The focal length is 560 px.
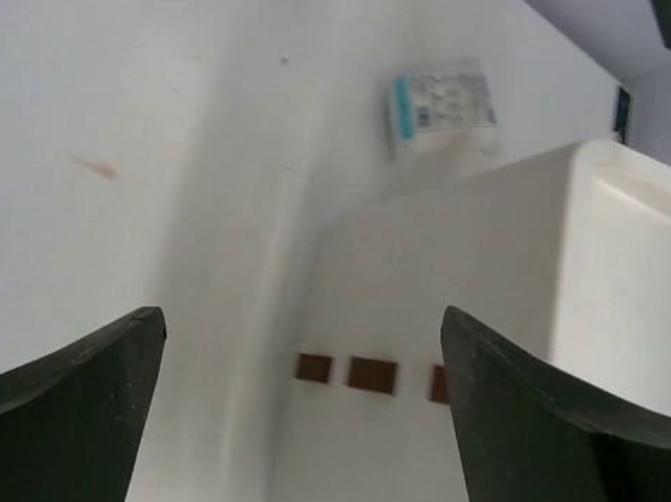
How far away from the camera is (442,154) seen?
0.569m

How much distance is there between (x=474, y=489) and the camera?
11.8 centimetres

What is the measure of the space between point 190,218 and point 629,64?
2.134 ft

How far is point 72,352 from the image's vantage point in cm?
10.7

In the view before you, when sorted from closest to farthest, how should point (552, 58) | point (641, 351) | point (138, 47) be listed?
point (641, 351)
point (138, 47)
point (552, 58)

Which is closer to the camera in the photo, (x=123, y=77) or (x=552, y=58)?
(x=123, y=77)

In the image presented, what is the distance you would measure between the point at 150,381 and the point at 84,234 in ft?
0.903

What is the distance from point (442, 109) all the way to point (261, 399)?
1.002 ft

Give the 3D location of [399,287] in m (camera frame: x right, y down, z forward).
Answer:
(0.043, 0.025, 0.377)

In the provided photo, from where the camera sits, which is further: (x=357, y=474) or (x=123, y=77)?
(x=123, y=77)

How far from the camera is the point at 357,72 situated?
52.5cm

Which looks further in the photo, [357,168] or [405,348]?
[357,168]

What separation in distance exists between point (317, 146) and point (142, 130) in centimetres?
15.2

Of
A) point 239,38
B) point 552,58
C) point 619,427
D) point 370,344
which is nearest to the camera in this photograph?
point 619,427

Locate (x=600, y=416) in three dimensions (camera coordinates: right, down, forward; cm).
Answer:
(3.8, 2.4, 7.9)

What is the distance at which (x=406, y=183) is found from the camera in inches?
21.29

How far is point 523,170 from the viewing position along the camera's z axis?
0.312 meters

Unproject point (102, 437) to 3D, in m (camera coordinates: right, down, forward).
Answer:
(-0.046, 0.037, 0.108)

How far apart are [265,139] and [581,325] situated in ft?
0.958

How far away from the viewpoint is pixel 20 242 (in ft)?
1.175

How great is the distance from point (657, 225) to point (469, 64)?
341 millimetres

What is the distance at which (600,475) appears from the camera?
66 millimetres

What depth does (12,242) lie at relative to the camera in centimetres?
35.6
